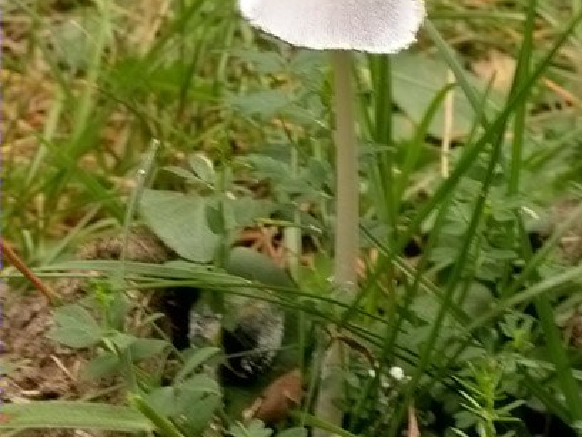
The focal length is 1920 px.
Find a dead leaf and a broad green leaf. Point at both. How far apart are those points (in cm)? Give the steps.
Dead leaf: pixel (278, 399), depth ≈ 41.0 cm
Broad green leaf: pixel (180, 223), depth ≈ 42.0 cm
Difference across the image ≈ 4.3 cm
Depth difference = 42.0 - 41.0 = 1.0 cm
Straight-line distance = √(difference across the image² + depth difference²) = √(4.3² + 1.0²) = 4.4 cm
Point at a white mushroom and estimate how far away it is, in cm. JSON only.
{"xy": [338, 17], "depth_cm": 36.2}
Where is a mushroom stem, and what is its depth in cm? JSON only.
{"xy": [341, 243], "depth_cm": 40.0}
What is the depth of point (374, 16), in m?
0.367
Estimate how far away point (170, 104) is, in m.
0.537
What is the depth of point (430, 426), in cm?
42.2
